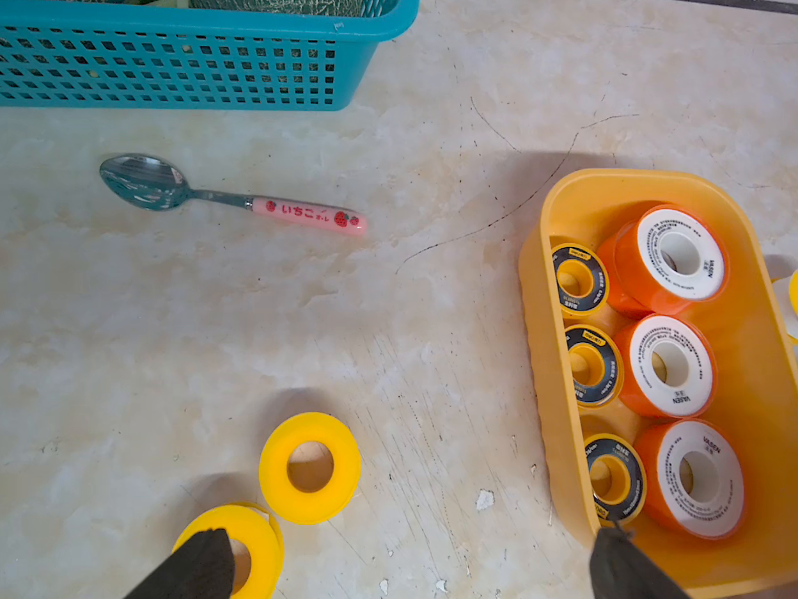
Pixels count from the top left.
If a pointer moved straight across the picture from right to left, would it pass the spoon near column 138, row 178 before the orange-rimmed sealing tape spool near column 662, row 258?

No.

If a finger tracing straight across the picture must touch the orange-rimmed sealing tape spool near column 662, row 258 before the plain yellow spool near column 300, row 506, does it start from the left or right?

Right.

Suppose someone pokes the spoon near column 138, row 178 so it slides left in the picture; does it go away from the centre or toward the centre of the frame?

Away from the centre.

If the photo were a map with north at the top, would the orange-rimmed sealing tape spool near column 662, row 258 be south of the plain yellow spool near column 300, row 506?

No.

